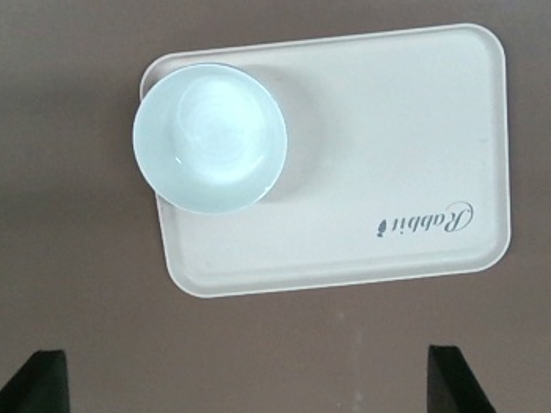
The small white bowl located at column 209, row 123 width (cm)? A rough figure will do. Around 12 centimetres
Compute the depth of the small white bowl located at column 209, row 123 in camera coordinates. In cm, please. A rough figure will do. Around 51 centimetres
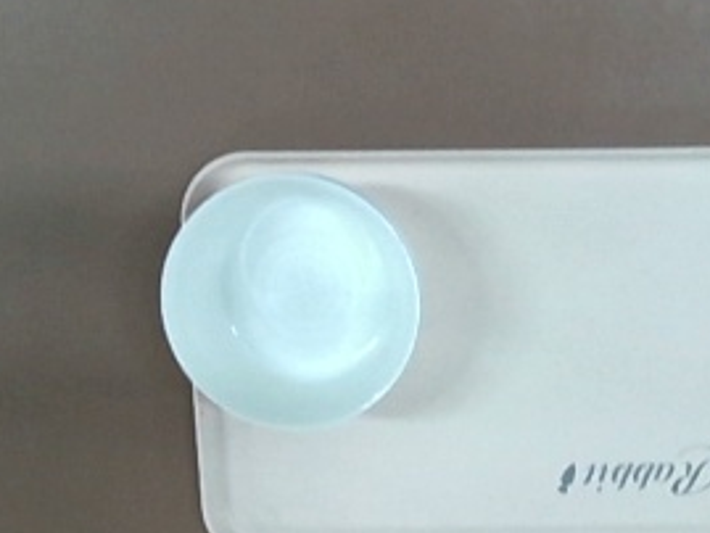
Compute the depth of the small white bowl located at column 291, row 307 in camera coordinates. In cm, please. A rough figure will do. Around 51 centimetres
